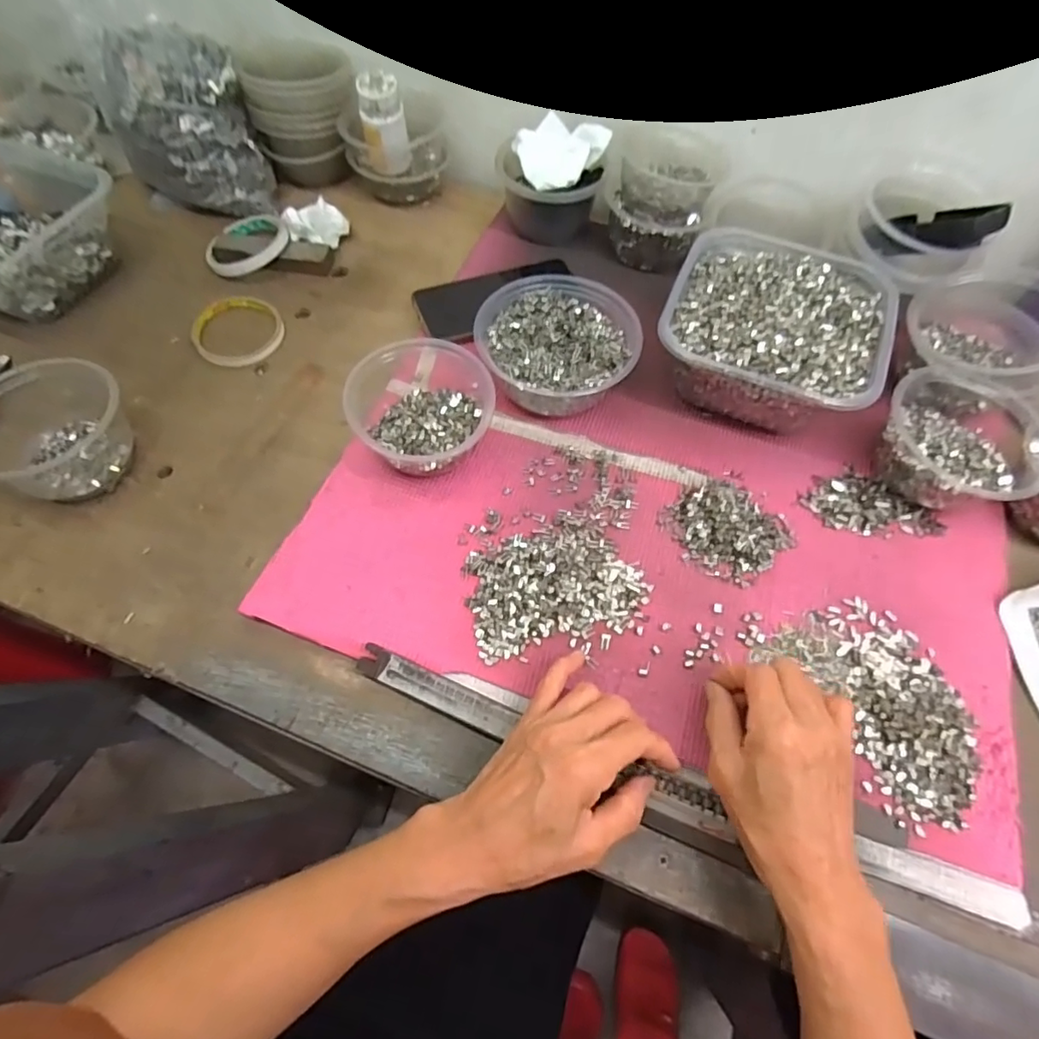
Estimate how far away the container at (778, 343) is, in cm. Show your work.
Edges: (664, 305), (889, 367)
Real size: about 20.2 cm
Size in the image = sqrt((889 - 664)^2 + (367 - 305)^2) = 233 px
Focal length: about 560 px
Depth = focal length * real size / size in the image = 560 * 20.2 / 233 = 48.5 cm
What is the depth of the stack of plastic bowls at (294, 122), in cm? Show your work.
Edges: (296, 40), (296, 186)
Real size: about 16.2 cm
Size in the image = 186 - 40 = 146 px
Depth = focal length * real size / size in the image = 560 * 16.2 / 146 = 62.1 cm
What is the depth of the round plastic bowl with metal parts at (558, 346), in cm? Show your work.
Edges: (474, 343), (643, 343)
Real size: about 14.8 cm
Size in the image = 643 - 474 = 169 px
Depth = focal length * real size / size in the image = 560 * 14.8 / 169 = 49.0 cm
